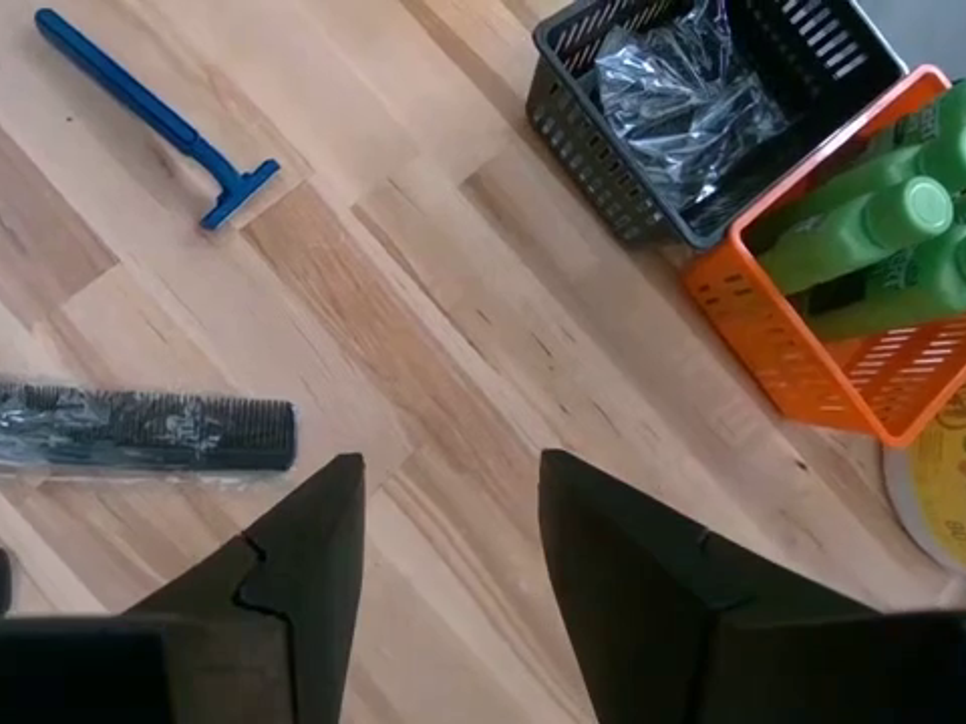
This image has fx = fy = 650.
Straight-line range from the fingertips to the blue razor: 7.8 in.
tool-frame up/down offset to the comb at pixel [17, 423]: 1.9 in down.
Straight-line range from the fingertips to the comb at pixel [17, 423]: 7.8 in.
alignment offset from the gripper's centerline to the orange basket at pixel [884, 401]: 8.0 in right; 2.3 in down.
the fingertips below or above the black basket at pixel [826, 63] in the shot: Below.
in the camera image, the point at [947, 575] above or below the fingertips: Below.
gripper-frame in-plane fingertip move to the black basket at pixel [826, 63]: 7.8 in right; 3.2 in up.
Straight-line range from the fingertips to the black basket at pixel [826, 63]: 12.9 in.
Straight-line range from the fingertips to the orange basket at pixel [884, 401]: 10.5 in.
